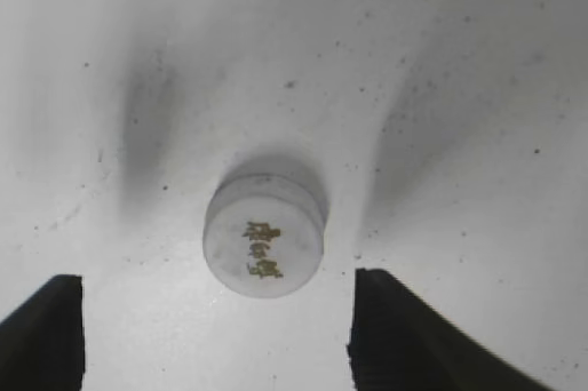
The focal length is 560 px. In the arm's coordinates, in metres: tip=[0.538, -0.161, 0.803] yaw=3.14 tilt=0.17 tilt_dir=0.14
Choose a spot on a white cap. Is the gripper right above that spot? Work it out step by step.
White cap: at (263, 231)
Spot straight below the gripper: (228, 273)
Error right in the image ≈ 0.008 m
Error up in the image ≈ 0.012 m
Image right, in the arm's axes = (cos(yaw), sin(yaw)) = (cos(3.14), sin(3.14)) = (-1.000, 0.002)
Image up, in the arm's axes = (-sin(yaw), cos(yaw)) = (-0.002, -1.000)
Move = error right × image right + error up × image up = 0.008 × (-1.000, 0.002) + 0.012 × (-0.002, -1.000) = (-0.008, -0.012) m
New position = tip + move = (0.538, -0.161) + (-0.008, -0.012) = (0.530, -0.173) m
Distance to move = √((-0.008)² + (-0.012)²) = 0.014 m
Lined up (within 0.02 m)? 0.014 < 0.02, so yes
